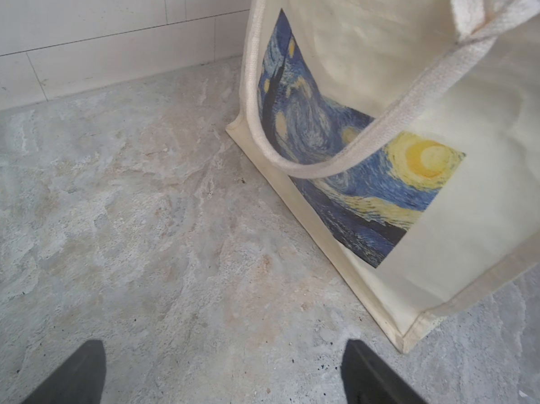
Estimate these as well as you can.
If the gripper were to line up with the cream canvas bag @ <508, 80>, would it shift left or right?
I'm going with right.
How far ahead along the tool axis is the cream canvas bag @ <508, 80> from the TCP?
Close to 94 mm.
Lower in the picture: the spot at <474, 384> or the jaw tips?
In the picture, the spot at <474, 384> appears lower than the jaw tips.
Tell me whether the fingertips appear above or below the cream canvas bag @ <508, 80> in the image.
The fingertips appear below the cream canvas bag @ <508, 80> in the image.
